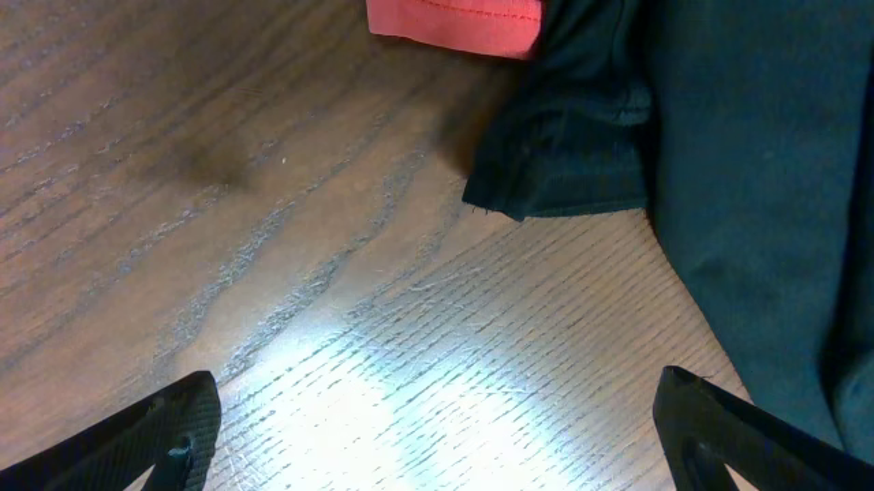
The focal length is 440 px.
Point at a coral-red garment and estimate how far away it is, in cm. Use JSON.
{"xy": [478, 26], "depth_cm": 14.0}
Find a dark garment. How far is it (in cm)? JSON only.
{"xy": [757, 66], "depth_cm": 14.4}
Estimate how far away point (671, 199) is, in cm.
16.3
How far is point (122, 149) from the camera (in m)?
0.14
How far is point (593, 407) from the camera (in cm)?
19.4
